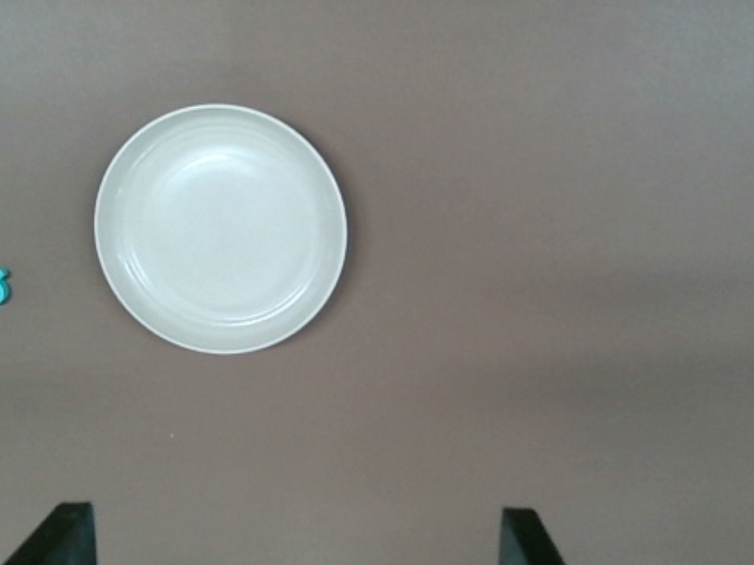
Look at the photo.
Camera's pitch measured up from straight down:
13°
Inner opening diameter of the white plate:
18.7 centimeters
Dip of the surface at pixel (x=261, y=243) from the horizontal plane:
1°
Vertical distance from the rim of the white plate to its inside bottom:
1.9 centimeters
